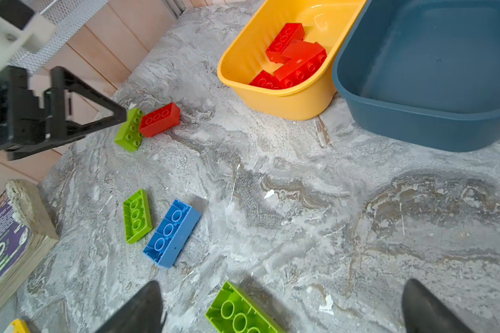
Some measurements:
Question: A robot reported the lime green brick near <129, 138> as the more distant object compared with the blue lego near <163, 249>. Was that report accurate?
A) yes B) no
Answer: A

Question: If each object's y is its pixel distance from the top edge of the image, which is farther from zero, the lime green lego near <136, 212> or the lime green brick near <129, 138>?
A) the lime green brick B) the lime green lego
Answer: B

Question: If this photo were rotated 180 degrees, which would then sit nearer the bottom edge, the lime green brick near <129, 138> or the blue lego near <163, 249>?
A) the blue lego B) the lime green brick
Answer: B

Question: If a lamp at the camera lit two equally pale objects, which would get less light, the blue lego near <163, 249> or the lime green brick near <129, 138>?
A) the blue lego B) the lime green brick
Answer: B

